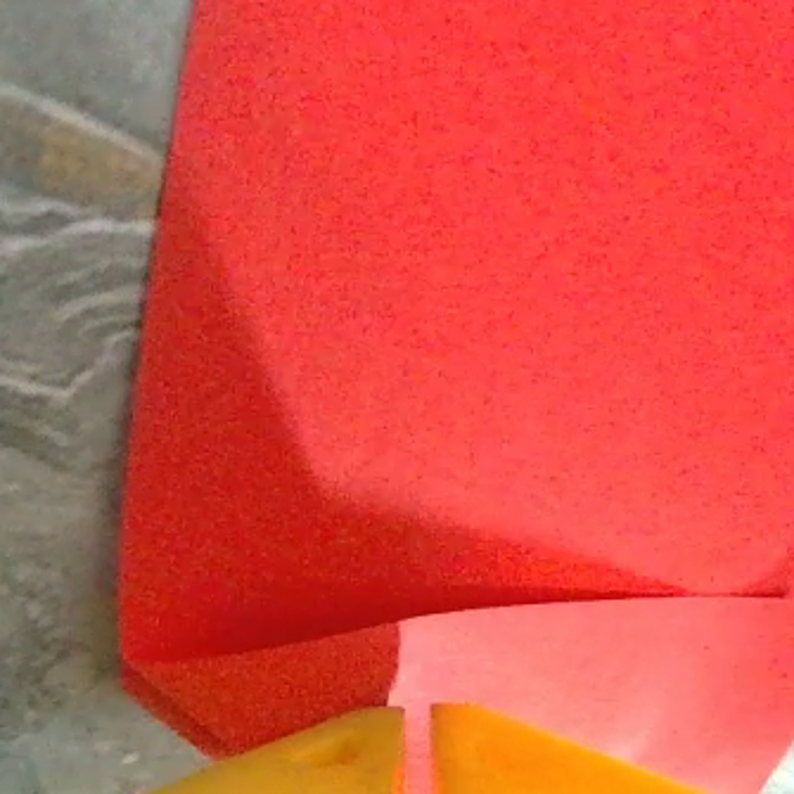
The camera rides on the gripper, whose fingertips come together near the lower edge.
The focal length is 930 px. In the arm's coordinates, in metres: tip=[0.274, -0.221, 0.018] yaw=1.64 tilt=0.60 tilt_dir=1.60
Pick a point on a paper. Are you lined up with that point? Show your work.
Paper: at (579, 193)
Going straight down, the gripper lands at: (387, 726)
Error right in the picture ≈ 0.020 m
Error up in the picture ≈ 0.053 m
Picture right, in the arm's axes = (cos(yaw), sin(yaw)) = (cos(1.64), sin(1.64)) = (-0.069, 0.998)
Picture up, in the arm's axes = (-sin(yaw), cos(yaw)) = (-0.998, -0.069)
Move = error right * picture right + error up * picture up = 0.020 * (-0.069, 0.998) + 0.053 * (-0.998, -0.069) = (-0.054, 0.016) m
Goal = tip + move = (0.274, -0.221) + (-0.054, 0.016) = (0.220, -0.205) m
Length of the move = sqrt((-0.054)^2 + 0.016^2) = 0.056 m
Lined up (within 0.02 m)? 0.056 >= 0.02, so no
